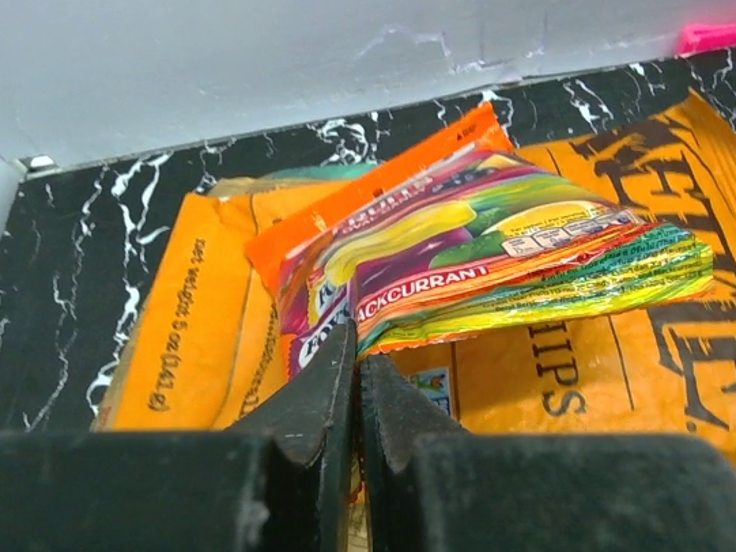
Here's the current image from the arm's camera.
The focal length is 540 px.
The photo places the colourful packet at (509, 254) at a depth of 0.133 metres.
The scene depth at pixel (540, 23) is 0.373 metres.
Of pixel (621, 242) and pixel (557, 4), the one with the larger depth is pixel (557, 4).
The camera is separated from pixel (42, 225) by 0.395 metres.
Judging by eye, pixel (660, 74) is 0.368 metres from the camera.
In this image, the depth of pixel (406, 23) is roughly 0.367 metres.
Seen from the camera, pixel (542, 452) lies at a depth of 0.033 metres.
